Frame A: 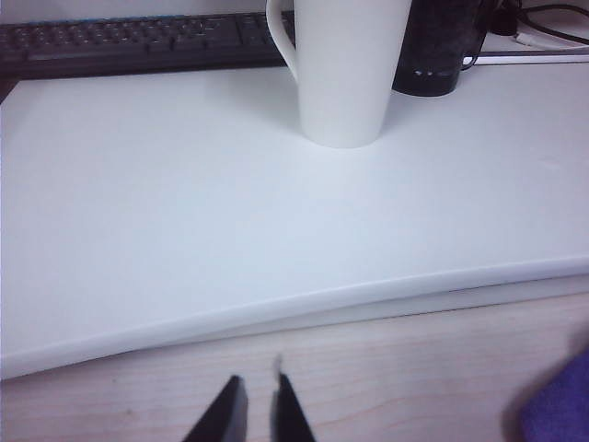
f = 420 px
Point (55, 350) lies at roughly 19.7 centimeters from the camera.
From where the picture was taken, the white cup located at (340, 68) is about 29.3 centimeters away.
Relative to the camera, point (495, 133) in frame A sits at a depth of 36.2 centimeters.
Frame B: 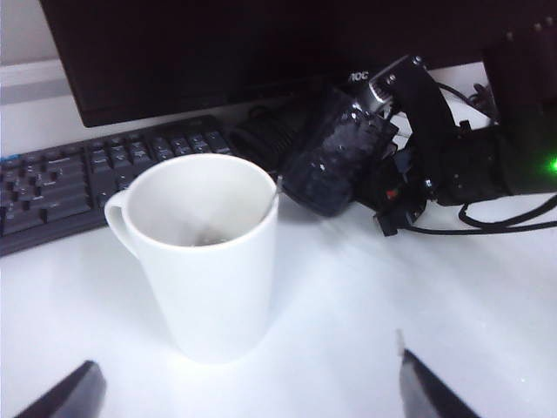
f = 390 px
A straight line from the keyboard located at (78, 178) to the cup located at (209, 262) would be 25.8 centimeters long.
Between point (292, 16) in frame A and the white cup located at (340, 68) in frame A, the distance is 26.7 centimeters.
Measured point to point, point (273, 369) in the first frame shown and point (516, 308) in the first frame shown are 16.9 centimeters apart.
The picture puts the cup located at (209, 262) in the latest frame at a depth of 19.5 centimeters.
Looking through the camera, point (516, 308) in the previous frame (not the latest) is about 28.5 centimeters away.
